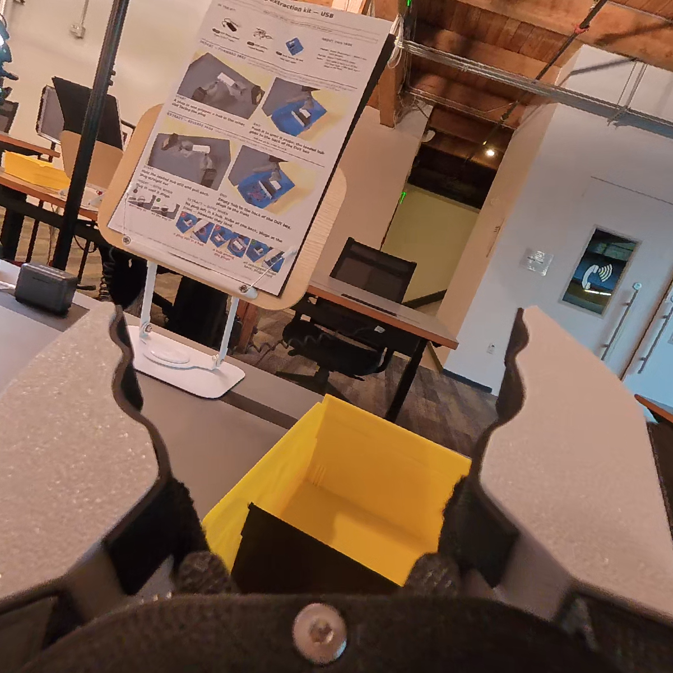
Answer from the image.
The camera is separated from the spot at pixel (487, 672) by 49 mm.
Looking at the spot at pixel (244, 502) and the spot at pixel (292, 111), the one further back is the spot at pixel (292, 111).
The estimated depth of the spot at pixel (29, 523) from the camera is 64 mm.
